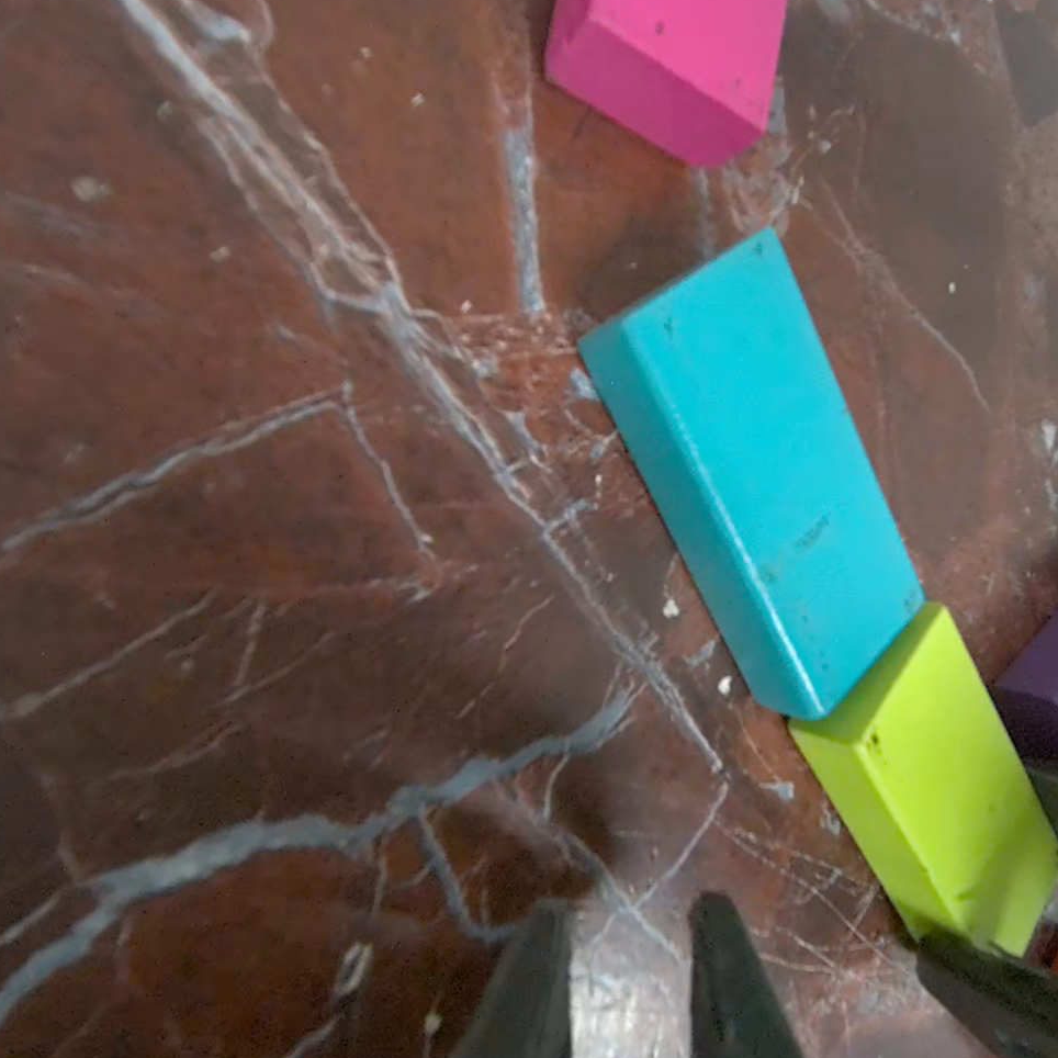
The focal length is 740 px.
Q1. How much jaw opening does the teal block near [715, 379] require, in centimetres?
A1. 3.1 cm

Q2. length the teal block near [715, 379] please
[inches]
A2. 2.3 in

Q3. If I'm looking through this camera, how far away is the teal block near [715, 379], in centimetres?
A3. 9.7 cm

